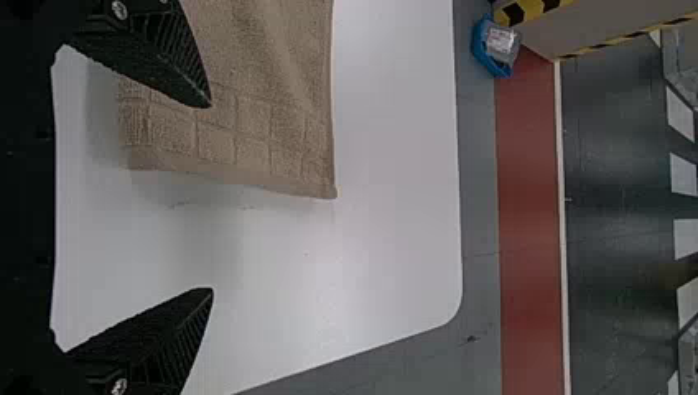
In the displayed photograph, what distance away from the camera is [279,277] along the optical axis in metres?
0.29

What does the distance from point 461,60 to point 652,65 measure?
4.25 metres

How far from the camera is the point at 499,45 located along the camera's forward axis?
1.90m

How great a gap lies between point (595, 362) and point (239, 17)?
348.6 cm

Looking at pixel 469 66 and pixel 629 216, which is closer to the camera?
pixel 469 66

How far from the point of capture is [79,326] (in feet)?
0.67

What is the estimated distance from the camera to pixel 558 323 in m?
2.42

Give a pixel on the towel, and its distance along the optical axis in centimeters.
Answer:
(239, 106), 26.4 centimeters

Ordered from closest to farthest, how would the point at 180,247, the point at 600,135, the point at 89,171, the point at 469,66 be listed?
the point at 89,171
the point at 180,247
the point at 469,66
the point at 600,135

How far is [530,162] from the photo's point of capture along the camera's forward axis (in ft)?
7.54

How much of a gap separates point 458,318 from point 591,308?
1731 millimetres

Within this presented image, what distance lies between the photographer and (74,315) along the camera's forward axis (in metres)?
0.20

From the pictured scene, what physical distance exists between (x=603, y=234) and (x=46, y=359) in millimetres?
3707

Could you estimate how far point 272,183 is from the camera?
0.901ft

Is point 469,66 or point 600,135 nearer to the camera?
point 469,66

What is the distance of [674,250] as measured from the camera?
4.68 meters

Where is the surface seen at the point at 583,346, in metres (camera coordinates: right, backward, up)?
(1.717, -2.652, -1.128)

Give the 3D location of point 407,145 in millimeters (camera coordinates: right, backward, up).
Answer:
(57, -387, 54)
